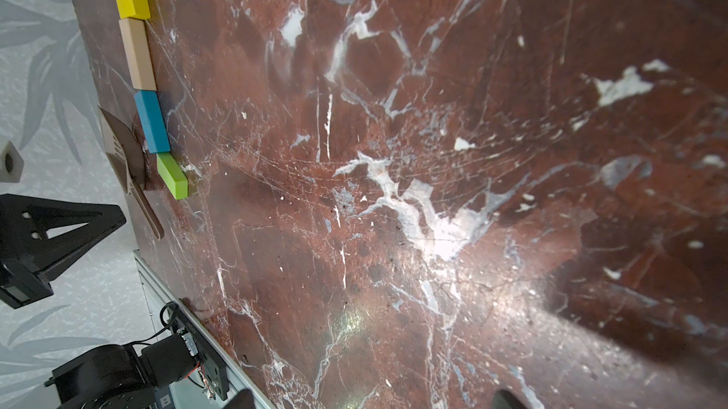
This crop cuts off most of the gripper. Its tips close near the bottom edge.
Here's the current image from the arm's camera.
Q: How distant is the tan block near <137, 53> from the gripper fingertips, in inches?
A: 15 inches
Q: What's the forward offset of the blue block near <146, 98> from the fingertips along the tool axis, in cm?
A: 28 centimeters
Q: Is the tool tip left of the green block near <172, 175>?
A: No
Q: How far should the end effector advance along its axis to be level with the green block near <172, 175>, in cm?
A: 25 centimeters
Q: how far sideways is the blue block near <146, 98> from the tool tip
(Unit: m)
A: Left: 0.24 meters
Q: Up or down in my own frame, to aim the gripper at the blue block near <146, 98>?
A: Up
